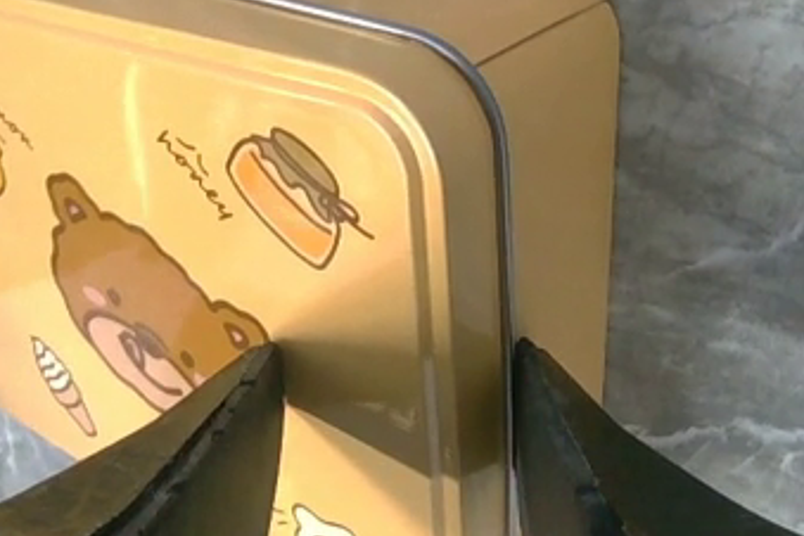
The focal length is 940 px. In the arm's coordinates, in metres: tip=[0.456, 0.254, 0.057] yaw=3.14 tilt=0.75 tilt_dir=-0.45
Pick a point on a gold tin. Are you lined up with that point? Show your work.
Gold tin: at (181, 138)
Where the gripper would land if lowered straight down: (394, 366)
Error right in the image ≈ -0.027 m
Error up in the image ≈ 0.038 m
Image right, in the arm's axes = (cos(yaw), sin(yaw)) = (cos(3.14), sin(3.14)) = (-1.000, 0.002)
Image up, in the arm's axes = (-sin(yaw), cos(yaw)) = (-0.002, -1.000)
Move = error right × image right + error up × image up = -0.027 × (-1.000, 0.002) + 0.038 × (-0.002, -1.000) = (0.027, -0.038) m
Target = tip + move = (0.456, 0.254) + (0.027, -0.038) = (0.483, 0.216) m
Distance to move = √(0.027² + (-0.038)²) = 0.047 m
Lined up (within 0.02 m)? 0.047 ≥ 0.02, so no
